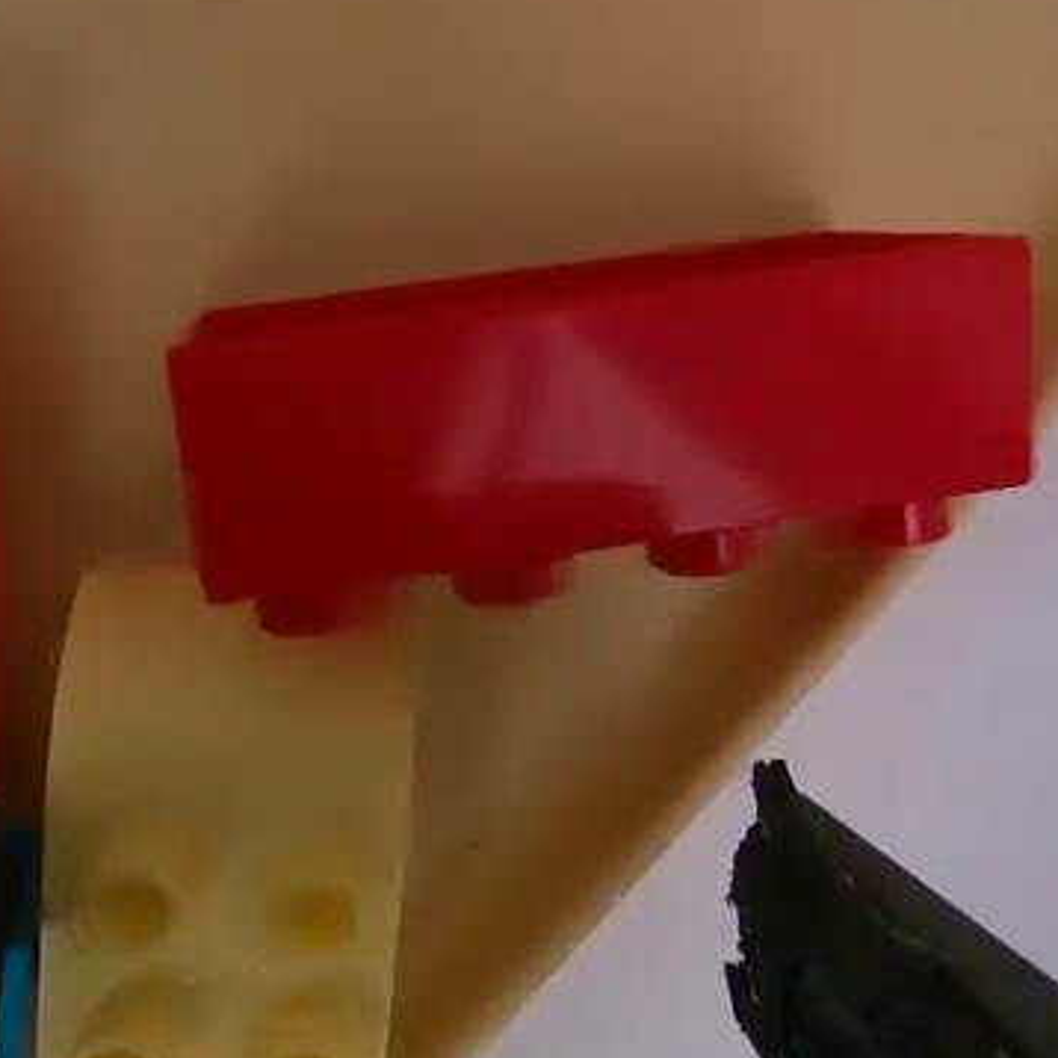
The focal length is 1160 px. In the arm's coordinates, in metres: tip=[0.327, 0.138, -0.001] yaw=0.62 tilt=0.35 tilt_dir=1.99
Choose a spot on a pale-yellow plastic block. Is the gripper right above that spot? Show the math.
Pale-yellow plastic block: pixel (229, 796)
Where the gripper would land: (363, 831)
Gap right in the picture ≈ -0.012 m
Gap up in the picture ≈ 0.004 m
Picture right, in the arm's axes = (cos(yaw), sin(yaw)) = (cos(0.62), sin(0.62)) = (0.814, 0.581)
Picture up, in the arm's axes = (-sin(yaw), cos(yaw)) = (-0.581, 0.814)
Move = gap right · picture right + gap up · picture up = -0.012 · (0.814, 0.581) + 0.004 · (-0.581, 0.814) = (-0.012, -0.004) m
Target = tip + move = (0.327, 0.138) + (-0.012, -0.004) = (0.315, 0.134) m
Distance to move = √((-0.012)² + (-0.004)²) = 0.013 m
Lined up (within 0.02 m)? 0.013 < 0.02, so yes
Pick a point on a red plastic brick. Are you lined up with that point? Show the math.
Red plastic brick: pixel (616, 403)
Where the gripper would land: (363, 831)
Gap right in the picture ≈ 0.019 m
Gap up in the picture ≈ 0.038 m
Picture right, in the arm's axes = (cos(yaw), sin(yaw)) = (cos(0.62), sin(0.62)) = (0.814, 0.581)
Picture up, in the arm's axes = (-sin(yaw), cos(yaw)) = (-0.581, 0.814)
Move = gap right · picture right + gap up · picture up = 0.019 · (0.814, 0.581) + 0.038 · (-0.581, 0.814) = (-0.007, 0.042) m
Target = tip + move = (0.327, 0.138) + (-0.007, 0.042) = (0.320, 0.180) m
Distance to move = √((-0.007)² + 0.042²) = 0.043 m
Lined up (within 0.02 m)? 0.043 ≥ 0.02, so no
